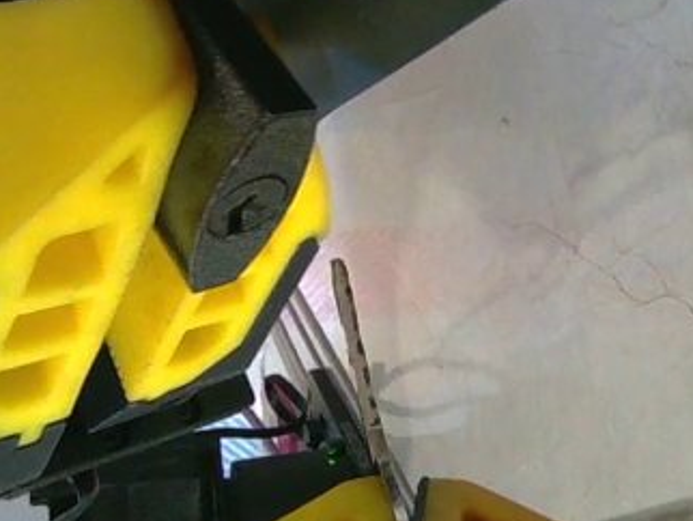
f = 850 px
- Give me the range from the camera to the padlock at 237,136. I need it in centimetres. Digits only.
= 9.5
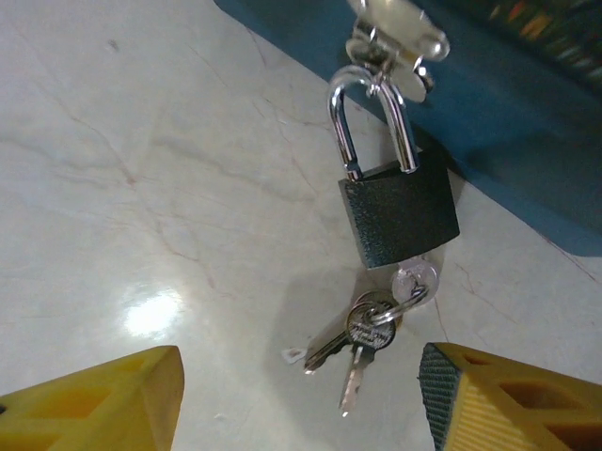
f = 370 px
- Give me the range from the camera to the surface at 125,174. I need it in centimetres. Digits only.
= 14.1
